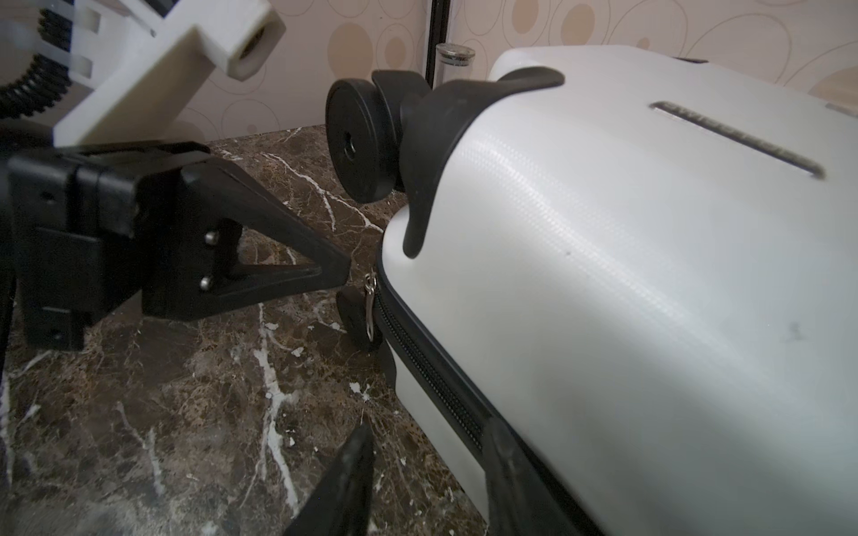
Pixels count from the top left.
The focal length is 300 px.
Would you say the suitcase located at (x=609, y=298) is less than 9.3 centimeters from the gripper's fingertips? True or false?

true

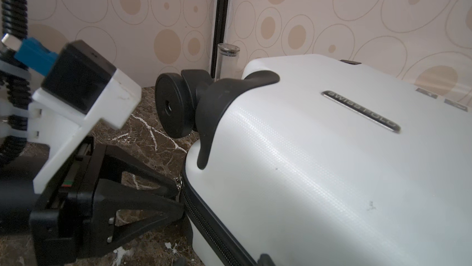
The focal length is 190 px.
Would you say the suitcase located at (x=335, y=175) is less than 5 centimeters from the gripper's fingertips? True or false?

false

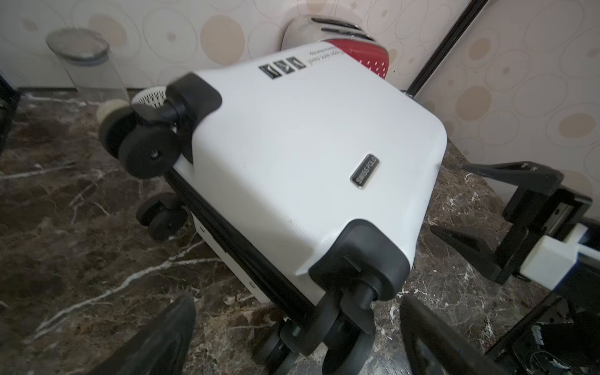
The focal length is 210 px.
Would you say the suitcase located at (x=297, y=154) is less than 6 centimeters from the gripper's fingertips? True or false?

false

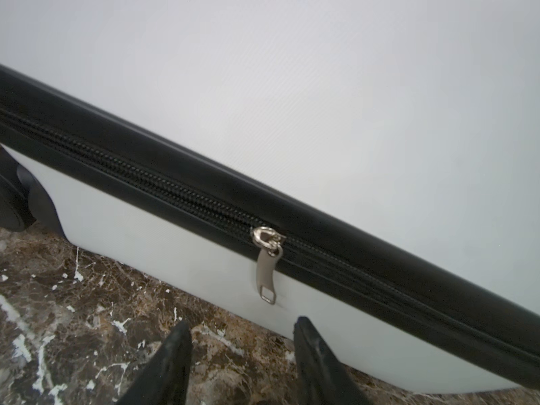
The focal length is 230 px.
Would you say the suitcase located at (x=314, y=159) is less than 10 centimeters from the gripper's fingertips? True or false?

true

